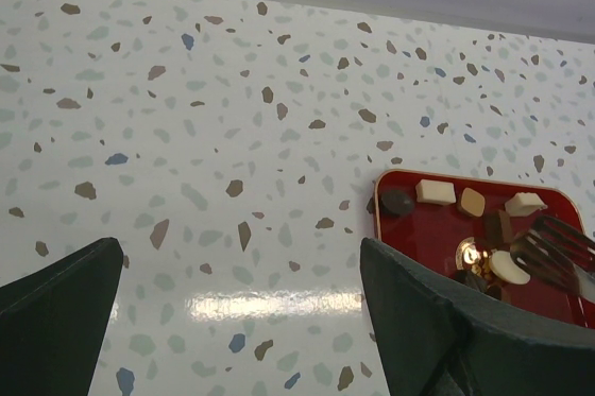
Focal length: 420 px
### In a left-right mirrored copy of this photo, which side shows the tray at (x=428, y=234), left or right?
left

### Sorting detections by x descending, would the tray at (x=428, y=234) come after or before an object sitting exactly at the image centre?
before

